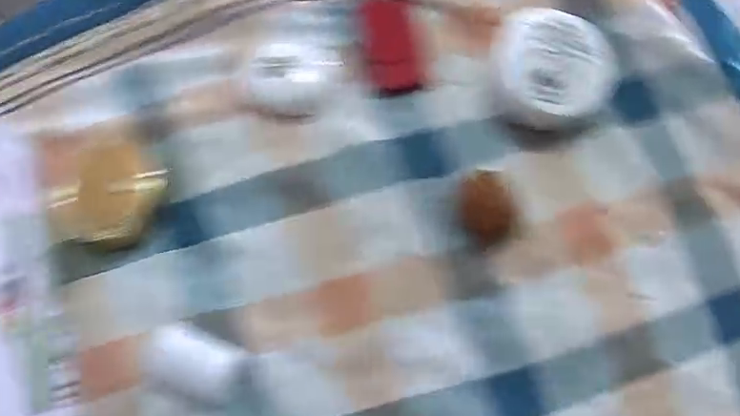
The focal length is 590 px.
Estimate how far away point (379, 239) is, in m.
0.333
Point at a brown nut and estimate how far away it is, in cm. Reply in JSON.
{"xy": [488, 211], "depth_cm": 32.1}
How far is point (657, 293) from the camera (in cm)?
30.5
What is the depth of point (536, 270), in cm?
31.9
